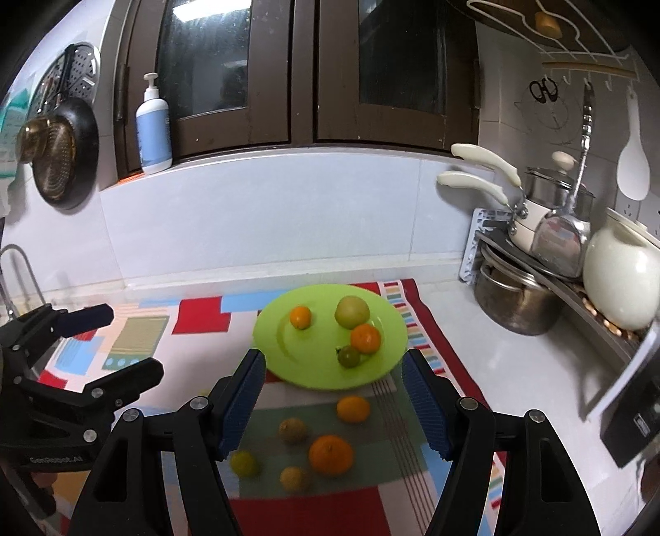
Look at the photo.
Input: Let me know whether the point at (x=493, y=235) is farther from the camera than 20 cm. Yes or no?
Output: Yes.
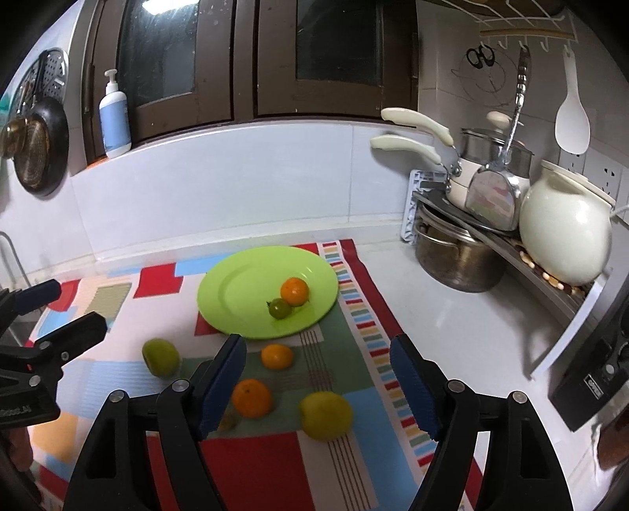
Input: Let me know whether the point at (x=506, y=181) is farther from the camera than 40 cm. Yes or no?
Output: No.
